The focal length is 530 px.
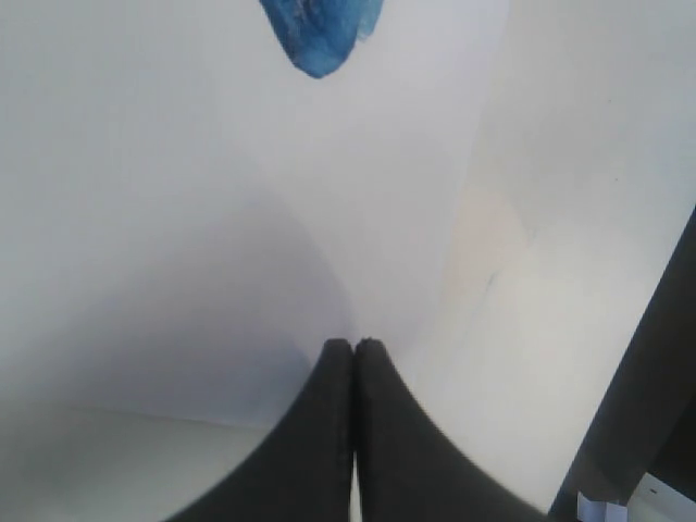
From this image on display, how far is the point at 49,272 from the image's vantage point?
87 millimetres

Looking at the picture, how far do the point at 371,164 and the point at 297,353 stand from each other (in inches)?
1.93

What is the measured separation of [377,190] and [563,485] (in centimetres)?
31.4

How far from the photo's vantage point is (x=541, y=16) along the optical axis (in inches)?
7.18

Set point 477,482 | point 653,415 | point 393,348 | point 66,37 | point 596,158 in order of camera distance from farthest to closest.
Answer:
point 653,415 > point 596,158 > point 393,348 > point 66,37 > point 477,482

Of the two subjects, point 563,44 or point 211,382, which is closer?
point 211,382

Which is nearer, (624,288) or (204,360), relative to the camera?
(204,360)

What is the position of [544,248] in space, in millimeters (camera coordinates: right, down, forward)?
(68, 4, 185)

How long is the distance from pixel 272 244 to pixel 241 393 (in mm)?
31

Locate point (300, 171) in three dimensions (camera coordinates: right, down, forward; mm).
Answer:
(-10, -15, 119)

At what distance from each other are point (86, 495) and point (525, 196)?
0.478ft

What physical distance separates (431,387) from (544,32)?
125mm

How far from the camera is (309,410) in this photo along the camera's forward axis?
0.281ft

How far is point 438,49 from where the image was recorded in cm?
14.8

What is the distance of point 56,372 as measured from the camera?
0.09 m

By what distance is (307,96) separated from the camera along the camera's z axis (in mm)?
120

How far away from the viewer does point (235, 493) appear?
0.06 metres

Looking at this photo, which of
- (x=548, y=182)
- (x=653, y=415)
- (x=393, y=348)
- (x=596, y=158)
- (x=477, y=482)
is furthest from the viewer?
(x=653, y=415)

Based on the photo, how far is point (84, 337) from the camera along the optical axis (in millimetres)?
90

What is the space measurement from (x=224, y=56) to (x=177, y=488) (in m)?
0.08

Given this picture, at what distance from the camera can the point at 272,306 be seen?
0.374 feet

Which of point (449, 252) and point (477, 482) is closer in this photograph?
point (477, 482)

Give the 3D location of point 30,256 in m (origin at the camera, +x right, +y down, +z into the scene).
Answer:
(-0.050, 0.003, 0.085)
